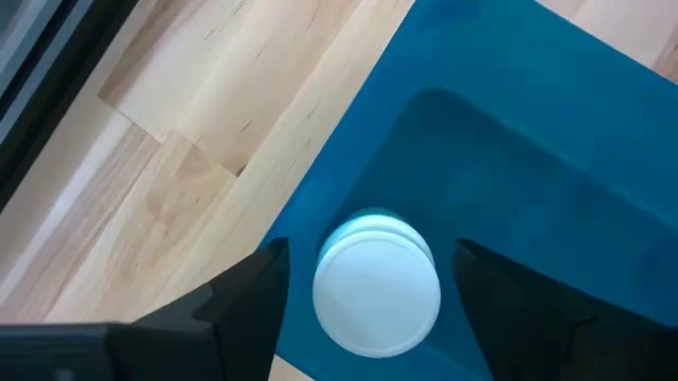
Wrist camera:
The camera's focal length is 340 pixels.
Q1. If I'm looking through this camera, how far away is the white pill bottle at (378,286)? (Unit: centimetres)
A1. 9.2cm

